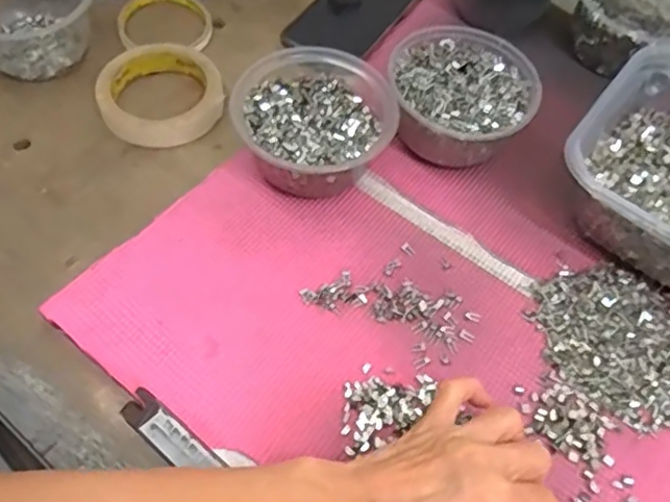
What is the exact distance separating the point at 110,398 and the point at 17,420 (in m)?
0.056

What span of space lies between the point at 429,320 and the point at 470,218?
97 millimetres

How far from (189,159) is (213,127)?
3.9cm

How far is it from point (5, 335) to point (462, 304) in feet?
0.991

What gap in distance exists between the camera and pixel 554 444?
0.392 meters

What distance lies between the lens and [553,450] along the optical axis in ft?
1.282

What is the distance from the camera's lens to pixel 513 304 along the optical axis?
1.463 ft

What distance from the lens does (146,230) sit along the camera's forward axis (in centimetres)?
45.5

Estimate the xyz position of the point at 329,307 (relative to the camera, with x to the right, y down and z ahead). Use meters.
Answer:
(-0.003, 0.038, 0.434)

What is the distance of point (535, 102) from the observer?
47.4 cm

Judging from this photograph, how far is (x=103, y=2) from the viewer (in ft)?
1.896

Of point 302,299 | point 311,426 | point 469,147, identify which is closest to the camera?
point 311,426

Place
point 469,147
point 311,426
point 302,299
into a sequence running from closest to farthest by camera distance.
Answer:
point 311,426
point 302,299
point 469,147

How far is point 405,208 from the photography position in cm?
48.4

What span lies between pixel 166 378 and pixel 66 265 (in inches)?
4.59

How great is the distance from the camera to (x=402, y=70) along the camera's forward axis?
0.483m

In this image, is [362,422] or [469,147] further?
[469,147]

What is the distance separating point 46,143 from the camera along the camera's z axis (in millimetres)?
504

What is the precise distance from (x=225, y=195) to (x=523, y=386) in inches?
9.76

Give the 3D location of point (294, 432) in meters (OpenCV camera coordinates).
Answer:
(-0.024, 0.110, 0.387)

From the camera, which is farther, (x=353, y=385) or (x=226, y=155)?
(x=226, y=155)

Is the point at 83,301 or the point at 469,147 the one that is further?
the point at 469,147

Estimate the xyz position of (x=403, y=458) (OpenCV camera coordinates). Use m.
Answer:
(0.035, 0.106, 0.328)
